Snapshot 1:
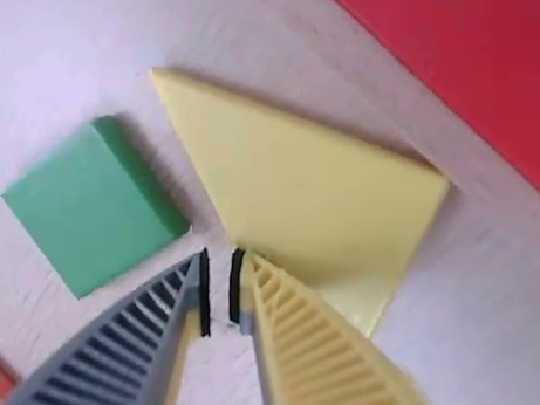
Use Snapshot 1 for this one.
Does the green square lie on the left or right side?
Left.

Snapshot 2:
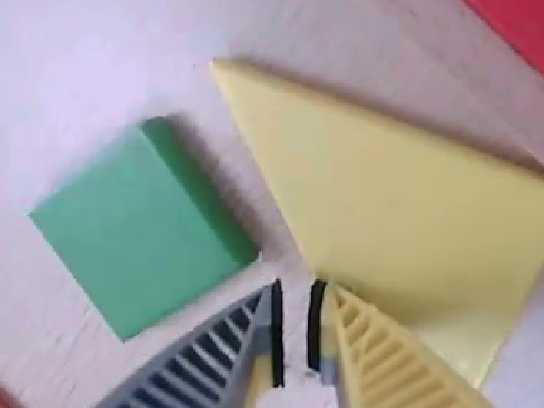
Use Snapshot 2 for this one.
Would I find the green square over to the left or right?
Left.

